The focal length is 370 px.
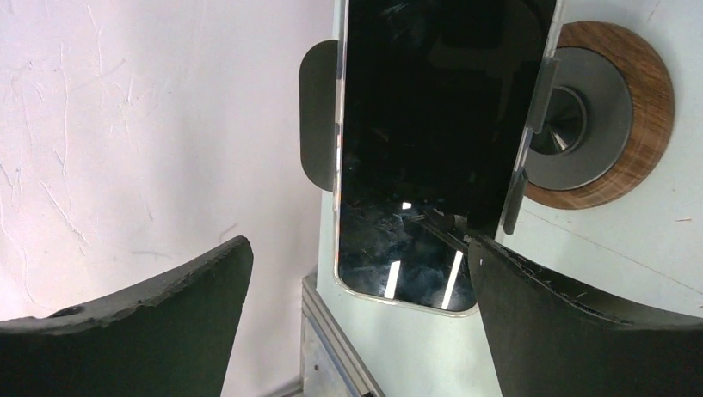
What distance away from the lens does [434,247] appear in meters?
0.17

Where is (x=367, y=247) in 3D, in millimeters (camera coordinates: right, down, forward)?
(8, 23, 173)

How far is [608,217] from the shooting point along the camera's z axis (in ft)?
0.58

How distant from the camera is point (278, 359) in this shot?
0.69 meters

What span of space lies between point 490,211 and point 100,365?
0.443 feet

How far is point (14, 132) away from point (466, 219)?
1.351 feet

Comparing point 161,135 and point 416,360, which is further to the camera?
point 161,135

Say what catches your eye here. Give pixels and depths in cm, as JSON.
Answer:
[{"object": "black-screened phone", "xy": [440, 123], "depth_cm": 14.1}]

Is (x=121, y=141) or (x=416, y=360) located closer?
(x=416, y=360)

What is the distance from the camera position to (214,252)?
125mm

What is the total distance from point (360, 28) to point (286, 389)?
0.77 metres

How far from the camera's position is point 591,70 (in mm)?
165

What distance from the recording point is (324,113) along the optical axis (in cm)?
15.7

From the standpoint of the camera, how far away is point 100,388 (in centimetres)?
6.6

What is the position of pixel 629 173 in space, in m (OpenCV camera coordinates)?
(0.125, -0.011, 0.162)

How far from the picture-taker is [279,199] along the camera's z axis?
51.8 centimetres

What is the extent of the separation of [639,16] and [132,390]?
0.22 meters

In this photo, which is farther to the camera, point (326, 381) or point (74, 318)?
point (326, 381)
